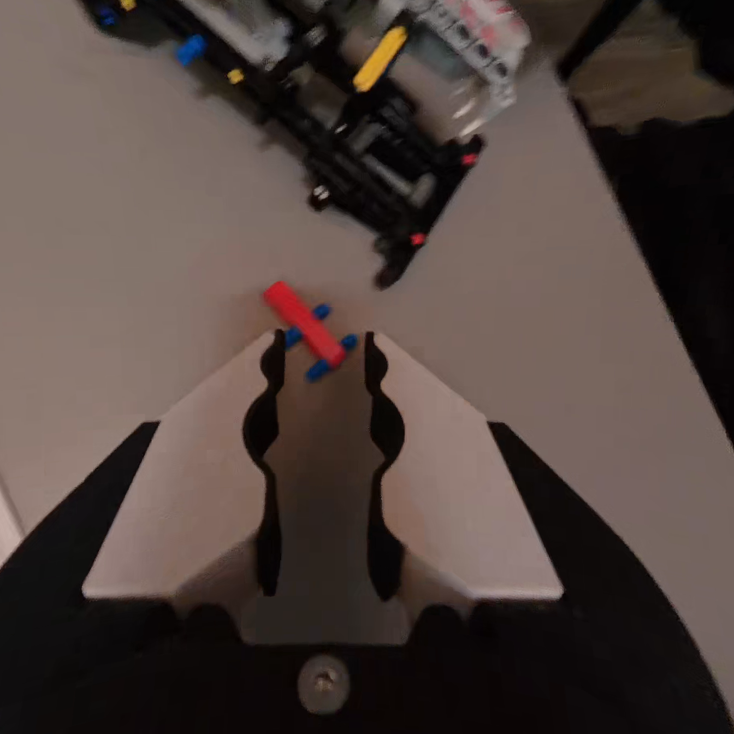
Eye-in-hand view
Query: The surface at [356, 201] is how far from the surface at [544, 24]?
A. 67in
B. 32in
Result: A.
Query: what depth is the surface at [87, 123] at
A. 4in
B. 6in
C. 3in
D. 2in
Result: B.
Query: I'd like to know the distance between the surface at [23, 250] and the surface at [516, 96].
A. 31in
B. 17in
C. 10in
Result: C.
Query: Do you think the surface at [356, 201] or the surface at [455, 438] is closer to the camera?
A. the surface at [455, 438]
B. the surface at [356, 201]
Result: A.
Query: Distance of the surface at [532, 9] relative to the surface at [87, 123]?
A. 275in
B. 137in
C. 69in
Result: C.
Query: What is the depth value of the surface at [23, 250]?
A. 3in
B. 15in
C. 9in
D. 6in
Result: D.
